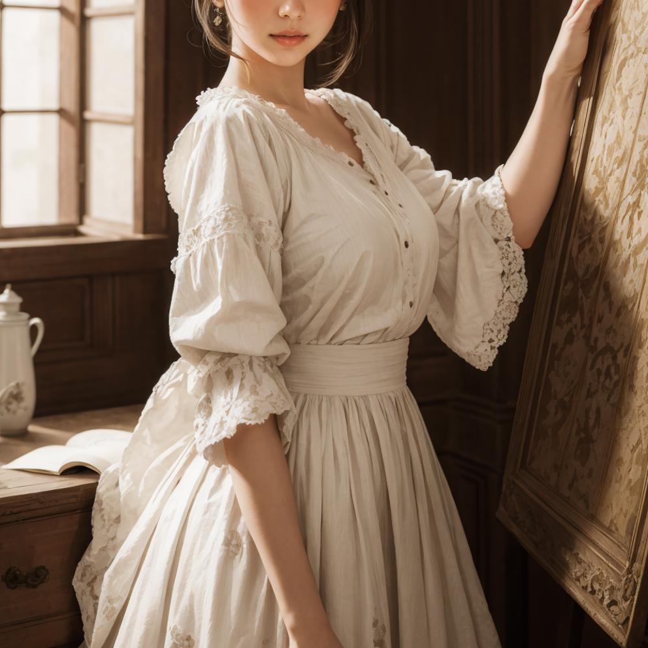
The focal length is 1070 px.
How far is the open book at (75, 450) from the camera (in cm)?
218.8
